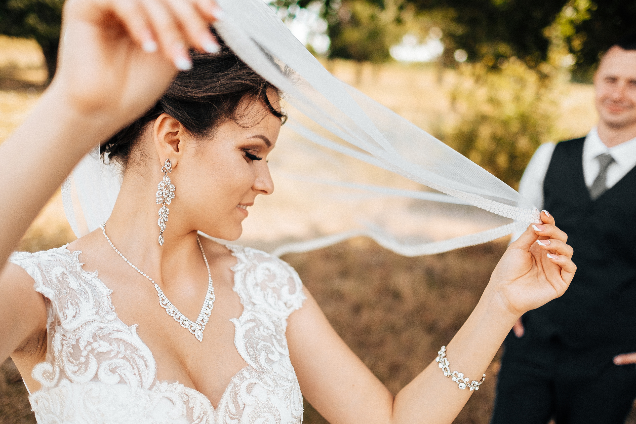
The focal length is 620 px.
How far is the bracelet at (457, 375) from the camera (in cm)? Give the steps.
Edge pixels: (438, 352), (482, 383)
True span ≈ 6.7 cm
Span in pixels = √((482 - 438)² + (383 - 352)²) = 54 px
Depth = focal length · true span / span in pixels = 620 · 6.7 / 54 = 76.9 cm
